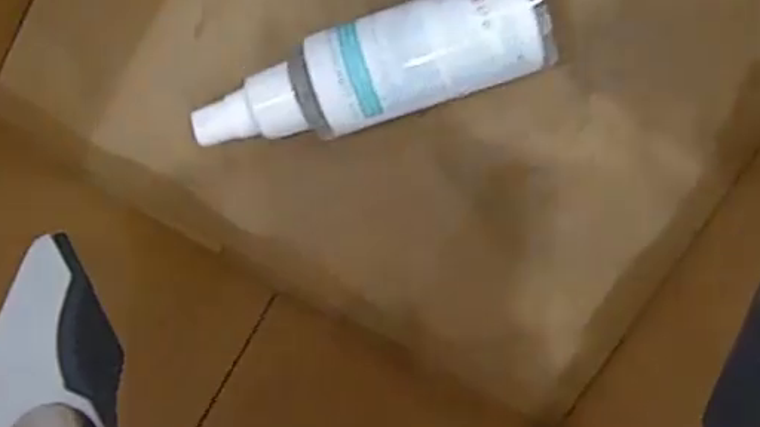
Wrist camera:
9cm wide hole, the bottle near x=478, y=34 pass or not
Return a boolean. true
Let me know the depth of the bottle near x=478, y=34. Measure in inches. It's about 10.3in away.
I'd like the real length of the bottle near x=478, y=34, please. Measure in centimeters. Around 14.3cm, longest side.
